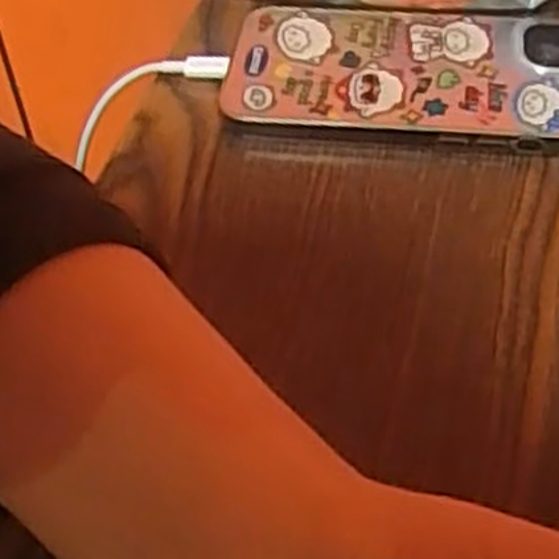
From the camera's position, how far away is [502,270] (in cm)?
31.5

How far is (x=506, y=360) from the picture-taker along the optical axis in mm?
297

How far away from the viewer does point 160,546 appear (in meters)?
0.20

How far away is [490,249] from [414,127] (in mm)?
60

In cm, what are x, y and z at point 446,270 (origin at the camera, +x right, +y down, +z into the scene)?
(5.4, -0.3, 31.5)

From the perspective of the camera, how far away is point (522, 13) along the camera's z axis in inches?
15.57

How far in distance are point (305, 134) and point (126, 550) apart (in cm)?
19.7

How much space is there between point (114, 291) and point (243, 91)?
14.8cm

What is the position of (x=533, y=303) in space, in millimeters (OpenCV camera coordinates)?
(80, 7, 308)

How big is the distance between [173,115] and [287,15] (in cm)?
6.8

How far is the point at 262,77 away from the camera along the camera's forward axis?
373 mm

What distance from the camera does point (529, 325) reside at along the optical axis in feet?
0.99

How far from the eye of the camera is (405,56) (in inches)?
14.88

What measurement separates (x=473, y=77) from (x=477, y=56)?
1.4 centimetres

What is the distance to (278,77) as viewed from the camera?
37.4 centimetres

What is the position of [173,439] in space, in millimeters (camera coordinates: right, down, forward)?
(-21, 32, 204)

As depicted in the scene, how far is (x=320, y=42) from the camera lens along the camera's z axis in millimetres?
388
